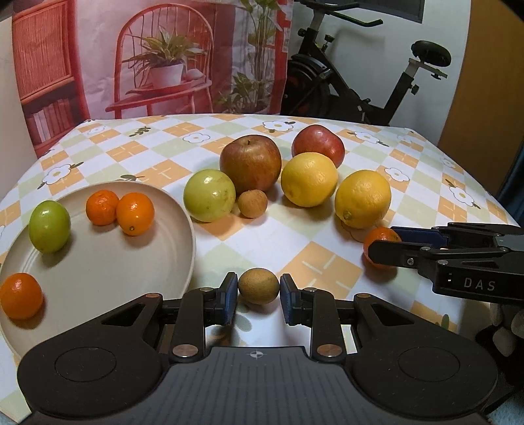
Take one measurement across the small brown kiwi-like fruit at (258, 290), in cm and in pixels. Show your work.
True size ≈ 2.5 cm
Edge pixels: (258, 267), (258, 304)
Size in the image = 304 − 267 = 37 px
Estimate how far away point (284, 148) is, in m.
0.359
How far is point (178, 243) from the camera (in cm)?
19.4
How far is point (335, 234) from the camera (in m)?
0.229
